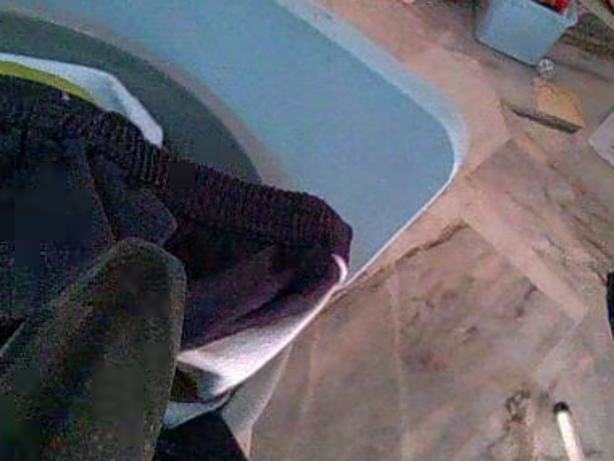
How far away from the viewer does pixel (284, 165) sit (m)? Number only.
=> 0.460
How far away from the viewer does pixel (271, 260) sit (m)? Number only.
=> 0.285
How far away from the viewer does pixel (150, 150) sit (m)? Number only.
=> 0.284
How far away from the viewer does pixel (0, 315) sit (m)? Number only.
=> 0.210
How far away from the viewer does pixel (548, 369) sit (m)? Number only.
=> 1.158
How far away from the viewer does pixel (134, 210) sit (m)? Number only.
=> 0.251
